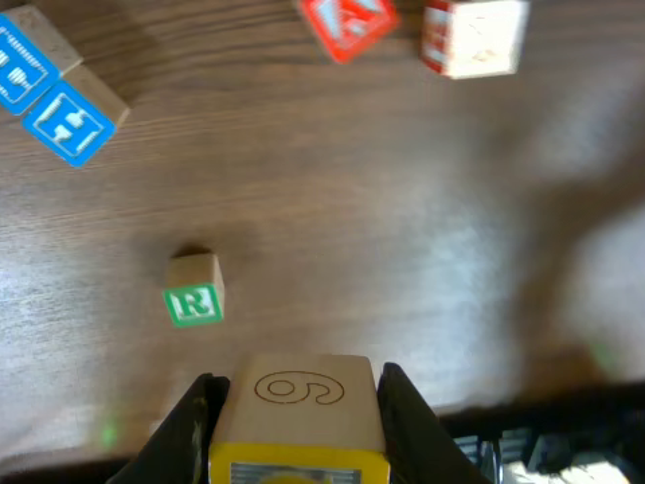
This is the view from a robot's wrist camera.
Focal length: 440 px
- The surface at x=394, y=283 and the surface at x=579, y=421: which one is nearer to the camera?
- Looks like the surface at x=394, y=283.
- Distance from the surface at x=579, y=421 to the surface at x=469, y=336?
- It comes to 6.1 inches.
- Estimate, in the real 3D scene, the distance from the surface at x=570, y=172 to the surface at x=394, y=283.
- It comes to 5.0 inches.
